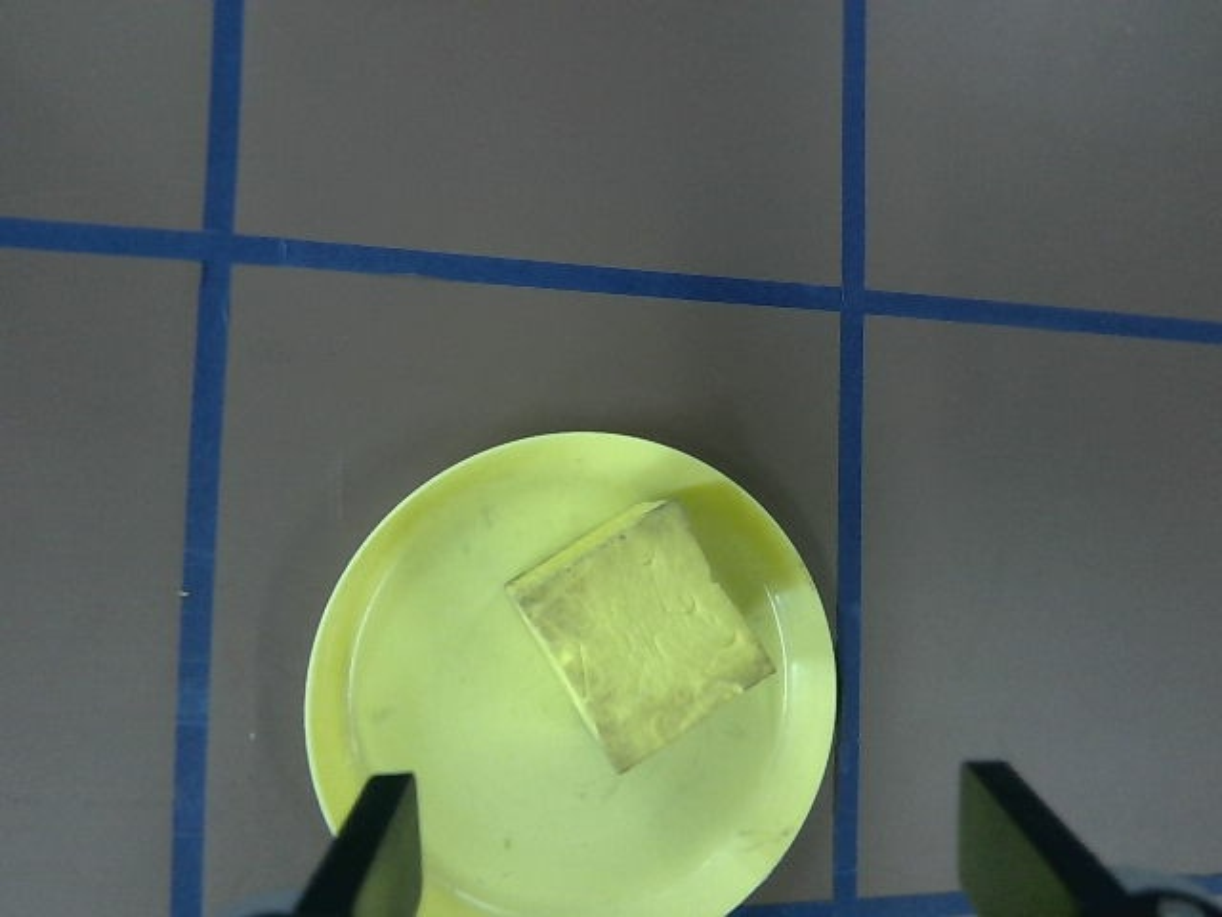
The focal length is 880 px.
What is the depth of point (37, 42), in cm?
29.0
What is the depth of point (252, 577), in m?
0.30
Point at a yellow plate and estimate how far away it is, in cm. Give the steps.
Pixel: (430, 682)
Edges: (310, 674), (833, 674)
Size in pixels = 833 - 310 = 523 px
Real size ≈ 18.3 cm
Depth = focal length * real size / size in pixels = 880 * 18.3 / 523 = 30.8 cm
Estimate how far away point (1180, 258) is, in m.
0.38
